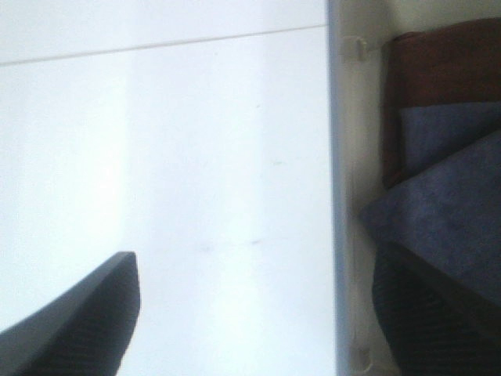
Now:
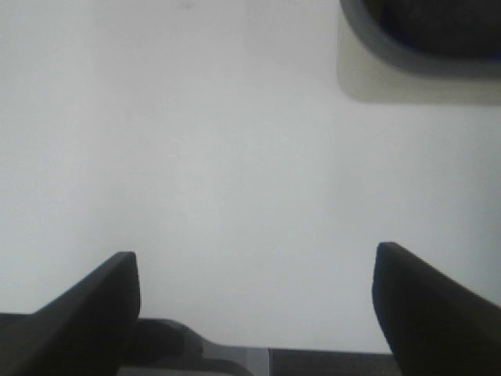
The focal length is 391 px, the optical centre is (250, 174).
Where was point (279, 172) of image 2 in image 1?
out of view
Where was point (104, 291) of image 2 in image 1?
on the gripper
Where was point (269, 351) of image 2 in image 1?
out of view
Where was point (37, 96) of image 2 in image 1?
hidden
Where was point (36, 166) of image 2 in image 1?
out of view
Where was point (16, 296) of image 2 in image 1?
out of view
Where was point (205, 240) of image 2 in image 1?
out of view
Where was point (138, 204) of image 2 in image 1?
out of view
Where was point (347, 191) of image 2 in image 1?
out of view
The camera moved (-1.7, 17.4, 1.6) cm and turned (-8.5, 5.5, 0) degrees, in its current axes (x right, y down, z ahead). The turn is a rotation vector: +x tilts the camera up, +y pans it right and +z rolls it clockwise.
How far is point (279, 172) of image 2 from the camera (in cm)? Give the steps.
In image 1: out of view, so can't triangulate
Depth by eye ~ 38.9 cm
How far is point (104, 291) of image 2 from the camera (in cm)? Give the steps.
In image 1: it moves with the camera, so can't triangulate
Depth by eye ~ 9.5 cm
